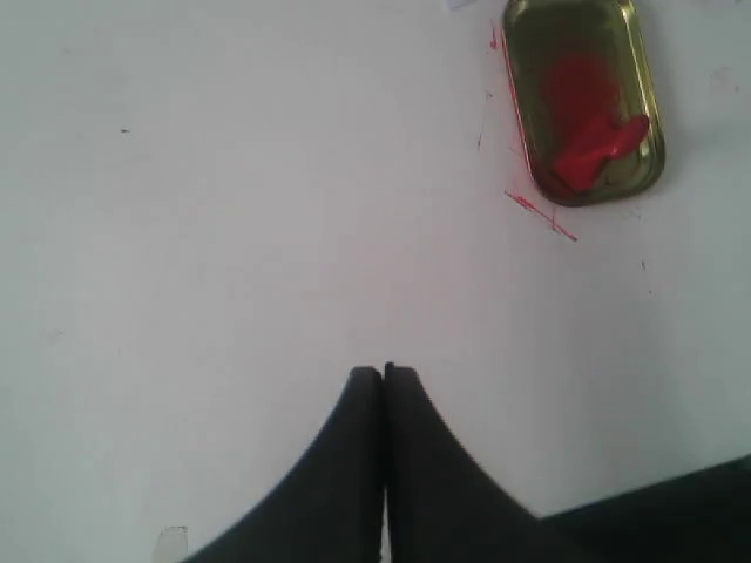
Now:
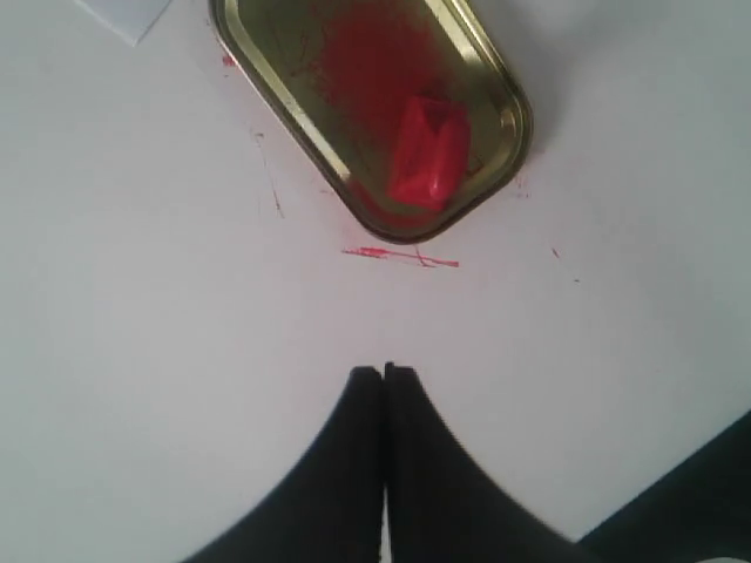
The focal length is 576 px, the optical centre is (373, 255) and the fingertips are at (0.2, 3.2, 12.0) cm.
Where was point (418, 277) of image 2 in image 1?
[544, 236]
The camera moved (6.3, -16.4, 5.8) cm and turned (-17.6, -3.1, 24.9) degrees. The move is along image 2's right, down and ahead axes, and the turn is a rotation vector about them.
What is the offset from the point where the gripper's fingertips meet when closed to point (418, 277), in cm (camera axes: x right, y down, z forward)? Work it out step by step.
In image 1: (544, 236)
Lens distortion: small
Without the rotation = (544, 236) rotated by (17.6, 3.1, -24.9) degrees = (526, -32)
Disparity in y = -32 − 277 = -309 px
Pixels from centre = -32 − 255 = -287 px
Depth = (focal length × move down − pixels from centre × move ahead) ÷ disparity = (576 × (-16.4) − (-287) × 5.8) ÷ (-309) = (-9446.4 − (-1664.6)) ÷ (-309) = -7781.8 ÷ (-309) = 25.2 cm
Right of the camera = (x − centre x) × depth ÷ focal length = (418 − 373) × 25.2 ÷ 576 = 2.0 cm
Down from the camera = (y − centre y) × depth ÷ focal length = (277 − 255) × 25.2 ÷ 576 = 1.0 cm
From the fingertips = (right, down, depth) − fingertips = (2.0, 1.0, 25.2) − (0.2, 3.2, 12.0) = (1.8, -2.2, 13.2) cm
Between the fingers? no
